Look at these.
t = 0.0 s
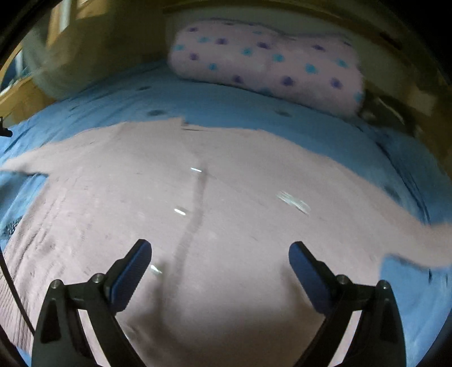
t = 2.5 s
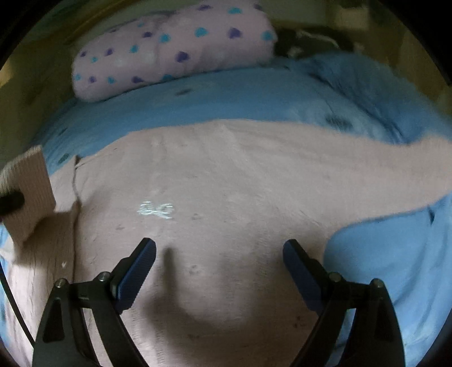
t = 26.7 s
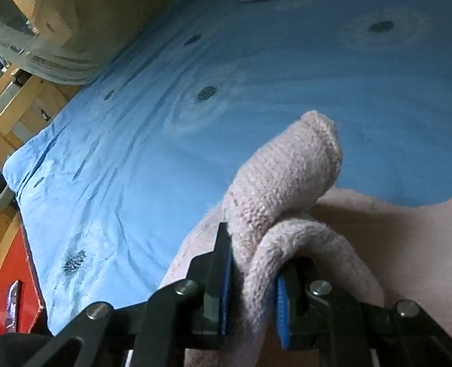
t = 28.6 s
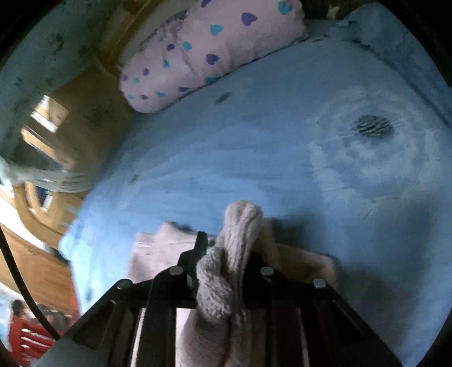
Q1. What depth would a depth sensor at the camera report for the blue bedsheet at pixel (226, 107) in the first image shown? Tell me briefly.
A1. Somewhere near 17.2 inches.

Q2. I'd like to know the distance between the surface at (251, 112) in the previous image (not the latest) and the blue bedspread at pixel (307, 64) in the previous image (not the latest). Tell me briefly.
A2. Close to 5.3 inches.

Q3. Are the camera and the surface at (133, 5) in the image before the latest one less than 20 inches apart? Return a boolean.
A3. False

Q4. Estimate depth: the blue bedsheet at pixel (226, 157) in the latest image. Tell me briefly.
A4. Roughly 10.0 inches from the viewpoint.

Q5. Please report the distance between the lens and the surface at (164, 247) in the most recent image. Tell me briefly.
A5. Depth: 8.5 inches.

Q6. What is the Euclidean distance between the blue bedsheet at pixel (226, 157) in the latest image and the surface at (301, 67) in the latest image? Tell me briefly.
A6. Roughly 10.2 inches.

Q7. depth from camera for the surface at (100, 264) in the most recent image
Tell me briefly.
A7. Its depth is about 15.4 inches.

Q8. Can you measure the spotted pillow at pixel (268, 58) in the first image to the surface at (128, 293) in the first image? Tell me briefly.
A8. Straight line: 28.1 inches.

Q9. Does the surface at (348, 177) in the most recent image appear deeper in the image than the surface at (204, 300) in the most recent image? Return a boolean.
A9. True

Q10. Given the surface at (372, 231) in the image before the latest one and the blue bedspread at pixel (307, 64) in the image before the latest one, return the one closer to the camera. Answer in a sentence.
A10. The surface at (372, 231) in the image before the latest one sits closer.

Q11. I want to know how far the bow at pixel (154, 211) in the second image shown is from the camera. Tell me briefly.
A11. Roughly 5.8 inches from the viewpoint.

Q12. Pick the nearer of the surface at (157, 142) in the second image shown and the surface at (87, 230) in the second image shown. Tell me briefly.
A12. That's the surface at (87, 230) in the second image shown.

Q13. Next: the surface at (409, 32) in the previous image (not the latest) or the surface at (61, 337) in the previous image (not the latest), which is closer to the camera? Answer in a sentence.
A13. That would be the surface at (61, 337) in the previous image (not the latest).

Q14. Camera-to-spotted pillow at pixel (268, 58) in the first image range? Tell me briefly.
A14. Roughly 18.7 inches.

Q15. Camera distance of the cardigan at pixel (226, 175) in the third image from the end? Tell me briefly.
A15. Depth: 6.3 inches.

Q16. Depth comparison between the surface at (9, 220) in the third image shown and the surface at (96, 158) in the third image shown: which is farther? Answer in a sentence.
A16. It would be the surface at (9, 220) in the third image shown.

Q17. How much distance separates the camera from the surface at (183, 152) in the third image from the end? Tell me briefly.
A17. 7.4 inches from the camera.

